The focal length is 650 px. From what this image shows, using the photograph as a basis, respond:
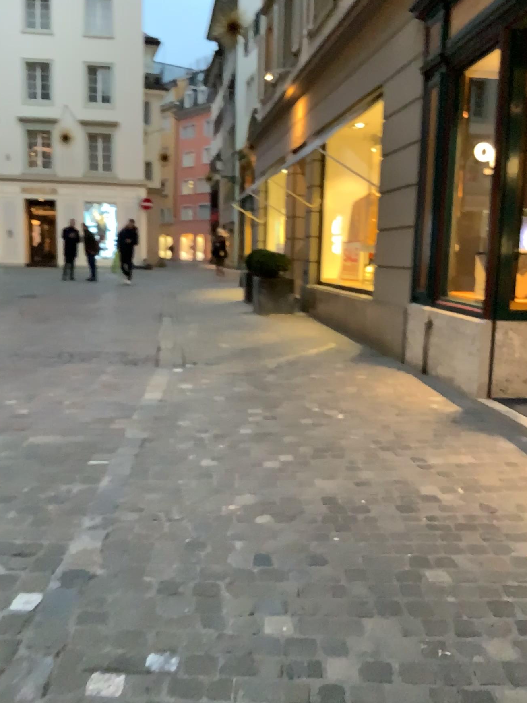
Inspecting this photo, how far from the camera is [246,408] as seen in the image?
466cm

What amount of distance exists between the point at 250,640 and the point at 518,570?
1.08 metres

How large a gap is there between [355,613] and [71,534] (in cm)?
117

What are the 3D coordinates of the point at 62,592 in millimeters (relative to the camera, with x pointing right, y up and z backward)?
(-677, -810, -2200)

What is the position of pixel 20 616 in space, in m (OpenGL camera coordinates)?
(-0.76, -0.83, -2.05)

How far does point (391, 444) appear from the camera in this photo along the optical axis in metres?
3.91

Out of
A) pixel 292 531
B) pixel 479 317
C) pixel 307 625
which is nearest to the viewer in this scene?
pixel 307 625

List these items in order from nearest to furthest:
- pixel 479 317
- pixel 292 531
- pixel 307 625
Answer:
pixel 307 625, pixel 292 531, pixel 479 317

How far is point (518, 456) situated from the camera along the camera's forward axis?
3737 millimetres

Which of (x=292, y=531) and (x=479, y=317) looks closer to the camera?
(x=292, y=531)

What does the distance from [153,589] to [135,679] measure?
46 centimetres

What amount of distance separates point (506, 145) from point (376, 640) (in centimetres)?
382

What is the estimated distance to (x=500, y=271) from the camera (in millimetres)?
4776

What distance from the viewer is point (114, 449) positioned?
366 centimetres

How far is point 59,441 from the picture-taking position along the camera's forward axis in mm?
3767

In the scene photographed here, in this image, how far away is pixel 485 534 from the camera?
2730 mm

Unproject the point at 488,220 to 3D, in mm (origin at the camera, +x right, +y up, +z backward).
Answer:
(1675, 974, -4821)

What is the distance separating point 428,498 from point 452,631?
1071 mm

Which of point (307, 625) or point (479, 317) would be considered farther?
point (479, 317)

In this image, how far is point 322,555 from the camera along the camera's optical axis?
2.54 meters

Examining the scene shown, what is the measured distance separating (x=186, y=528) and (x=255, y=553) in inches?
13.6

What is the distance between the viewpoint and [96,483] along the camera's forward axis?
317 cm

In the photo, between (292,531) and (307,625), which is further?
(292,531)
